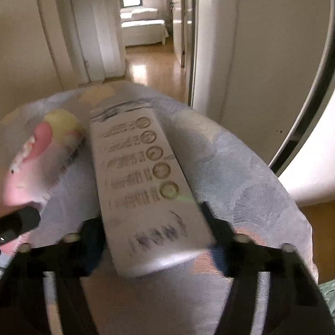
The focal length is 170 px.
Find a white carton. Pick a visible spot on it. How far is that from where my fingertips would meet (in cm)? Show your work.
Where the fingertips would meet: pixel (159, 210), depth ≈ 12.9 cm
White carton: pixel (146, 183), depth ≈ 10.2 cm
Ahead = object depth − fingertip depth = 10.2 − 12.9 = -2.7 cm
Right of the fingertips ≈ -0.8 cm
Down from the fingertips ≈ -2.4 cm
Distance = √(ahead² + right² + down²) = √((-2.7)² + (-0.8)² + (-2.4)²) = 3.7 cm
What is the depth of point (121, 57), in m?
1.823
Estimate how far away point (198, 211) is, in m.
0.091
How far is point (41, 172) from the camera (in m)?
0.109
